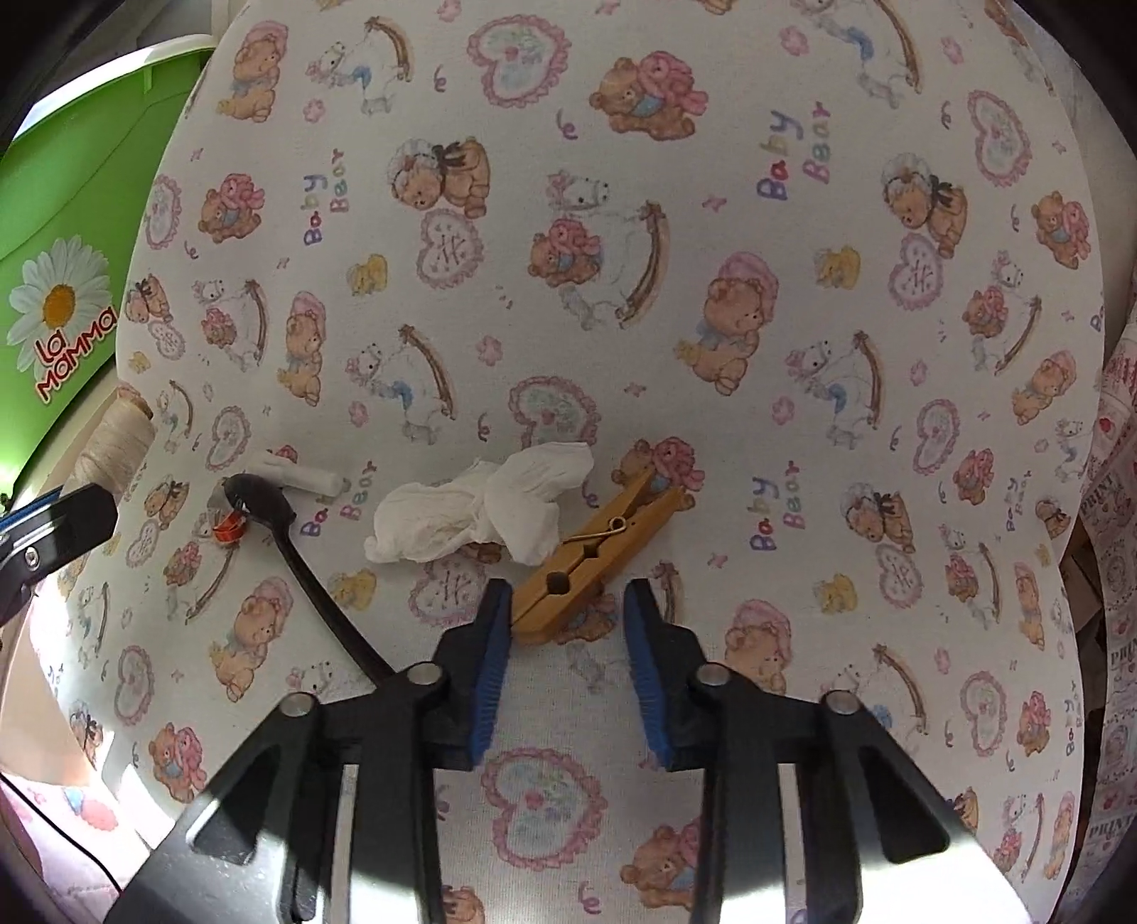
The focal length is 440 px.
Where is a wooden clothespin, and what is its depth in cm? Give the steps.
Position in the image: (625, 524)
Endpoints: (569, 536), (611, 577)
Size in pixels = sqrt((611 - 569)^2 + (577 - 536)^2) = 59 px
Real size: about 1.8 cm
Distance = focal length * real size / size in pixels = 440 * 1.8 / 59 = 13.4 cm
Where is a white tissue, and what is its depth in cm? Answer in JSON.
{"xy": [491, 502], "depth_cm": 13.4}
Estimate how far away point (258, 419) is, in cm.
17.4
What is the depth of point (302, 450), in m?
0.170
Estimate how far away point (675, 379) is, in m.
0.145
